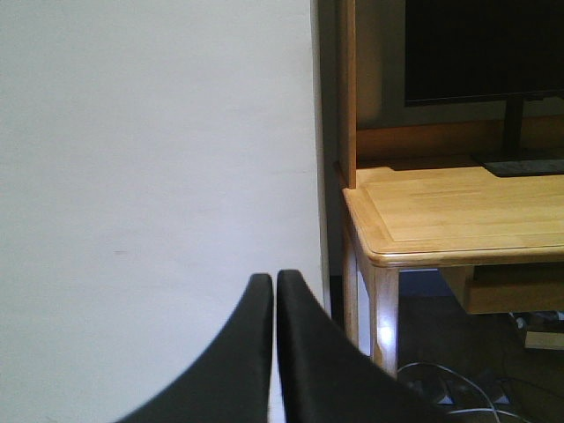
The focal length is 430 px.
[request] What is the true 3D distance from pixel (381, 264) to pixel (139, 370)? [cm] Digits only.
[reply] 72.2
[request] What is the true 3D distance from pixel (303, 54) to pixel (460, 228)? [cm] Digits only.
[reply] 41.1
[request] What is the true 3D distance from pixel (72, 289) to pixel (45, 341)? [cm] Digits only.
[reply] 16.9
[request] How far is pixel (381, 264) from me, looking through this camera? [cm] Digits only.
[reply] 62.2
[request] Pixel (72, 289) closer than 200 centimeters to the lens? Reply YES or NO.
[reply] YES
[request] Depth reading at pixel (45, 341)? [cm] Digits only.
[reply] 104.2
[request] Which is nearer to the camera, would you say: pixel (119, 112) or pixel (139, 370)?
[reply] pixel (119, 112)
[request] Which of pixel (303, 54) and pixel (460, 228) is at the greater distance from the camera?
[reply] pixel (303, 54)
